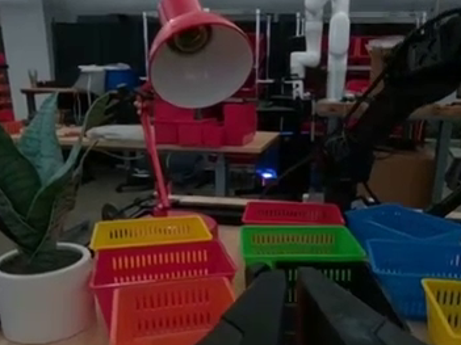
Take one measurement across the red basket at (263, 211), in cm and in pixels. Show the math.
Physical size ≈ 16.3 cm
Edges: (245, 212), (340, 213)
Size in pixels = √((340 - 245)² + (213 - 212)²) = 95 px
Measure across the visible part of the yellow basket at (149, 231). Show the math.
Physical size ≈ 16.2 cm
Edges: (93, 236), (206, 226)
Size in pixels = √((206 - 93)² + (236 - 226)²) = 113 px
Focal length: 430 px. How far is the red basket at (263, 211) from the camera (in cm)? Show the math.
Distance from the camera = focal length × physical size / size in pixels = 430 × 16.3 / 95 = 73.8 cm
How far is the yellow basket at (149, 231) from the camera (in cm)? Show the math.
Distance from the camera = focal length × physical size / size in pixels = 430 × 16.2 / 113 = 61.6 cm
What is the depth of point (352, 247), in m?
0.594
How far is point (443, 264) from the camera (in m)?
0.620
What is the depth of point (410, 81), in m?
0.481
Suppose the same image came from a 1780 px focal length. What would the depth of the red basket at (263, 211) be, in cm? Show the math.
Distance from the camera = focal length × physical size / size in pixels = 1780 × 16.3 / 95 = 305.4 cm
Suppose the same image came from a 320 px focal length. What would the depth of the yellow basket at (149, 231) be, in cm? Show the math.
Distance from the camera = focal length × physical size / size in pixels = 320 × 16.2 / 113 = 45.9 cm
